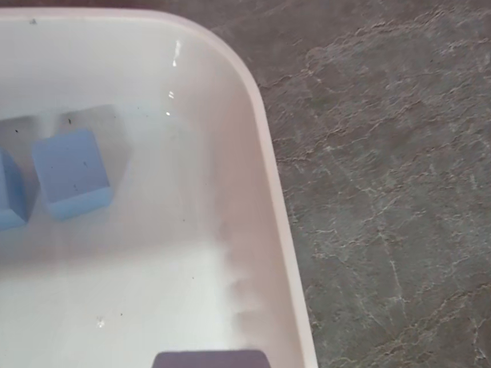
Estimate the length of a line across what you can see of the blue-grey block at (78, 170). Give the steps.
Actual span: about 2.9 cm
Edge pixels: (39, 183), (103, 163)
Span in pixels = sqrt((103 - 39)^2 + (183 - 163)^2) = 67 px
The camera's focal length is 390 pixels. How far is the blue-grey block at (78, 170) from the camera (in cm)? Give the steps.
Depth = focal length * actual span / span in pixels = 390 * 2.9 / 67 = 16.9 cm
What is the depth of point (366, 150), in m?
0.258
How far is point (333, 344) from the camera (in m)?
0.220
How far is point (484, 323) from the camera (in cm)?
24.4
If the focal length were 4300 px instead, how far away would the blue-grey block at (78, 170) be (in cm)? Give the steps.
Depth = focal length * actual span / span in pixels = 4300 * 2.9 / 67 = 186.1 cm
